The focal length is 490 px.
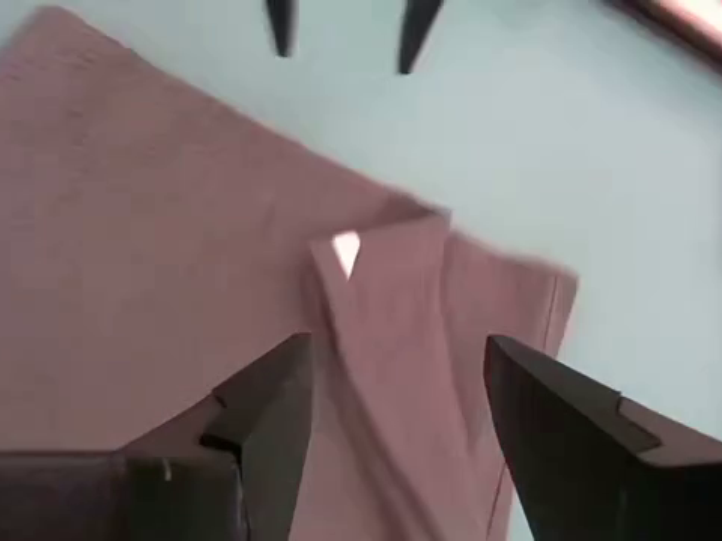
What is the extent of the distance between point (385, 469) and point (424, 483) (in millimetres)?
26

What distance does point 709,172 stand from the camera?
1.519 ft

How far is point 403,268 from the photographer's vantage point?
11.84 inches

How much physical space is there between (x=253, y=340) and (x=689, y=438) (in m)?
0.23

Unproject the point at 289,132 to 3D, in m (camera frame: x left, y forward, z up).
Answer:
(0.046, 0.313, 0.089)

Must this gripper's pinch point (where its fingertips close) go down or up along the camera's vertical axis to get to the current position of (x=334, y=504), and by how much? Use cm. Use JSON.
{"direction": "down", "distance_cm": 10.5}

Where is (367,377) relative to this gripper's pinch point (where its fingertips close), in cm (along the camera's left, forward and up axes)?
(0.5, 17.0, -4.3)

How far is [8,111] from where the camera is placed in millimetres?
257

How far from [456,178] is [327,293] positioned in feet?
0.44

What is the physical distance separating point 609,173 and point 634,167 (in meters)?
0.03

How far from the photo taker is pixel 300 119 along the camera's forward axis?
0.32 meters

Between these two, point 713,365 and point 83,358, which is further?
point 713,365

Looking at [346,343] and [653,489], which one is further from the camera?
[346,343]

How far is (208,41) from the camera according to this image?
1.014 ft

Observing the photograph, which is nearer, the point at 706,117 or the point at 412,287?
the point at 412,287

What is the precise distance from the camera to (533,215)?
0.36 meters

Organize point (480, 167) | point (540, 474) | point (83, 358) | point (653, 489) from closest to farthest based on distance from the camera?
point (653, 489) → point (540, 474) → point (83, 358) → point (480, 167)

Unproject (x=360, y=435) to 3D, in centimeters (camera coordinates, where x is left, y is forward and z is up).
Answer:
(0.1, 26.9, -9.1)

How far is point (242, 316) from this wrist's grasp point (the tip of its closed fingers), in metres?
0.18

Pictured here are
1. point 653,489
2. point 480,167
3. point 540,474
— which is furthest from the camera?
point 480,167

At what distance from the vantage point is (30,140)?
0.26 metres

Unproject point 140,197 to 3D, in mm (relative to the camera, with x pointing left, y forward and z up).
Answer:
(124, 271, 41)

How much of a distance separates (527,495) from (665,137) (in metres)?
0.48

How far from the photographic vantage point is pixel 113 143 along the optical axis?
0.27 m

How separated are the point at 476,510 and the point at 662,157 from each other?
358mm

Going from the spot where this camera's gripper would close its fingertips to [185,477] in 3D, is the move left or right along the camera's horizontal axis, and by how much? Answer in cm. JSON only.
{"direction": "left", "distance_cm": 2.4}

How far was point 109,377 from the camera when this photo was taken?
236 mm
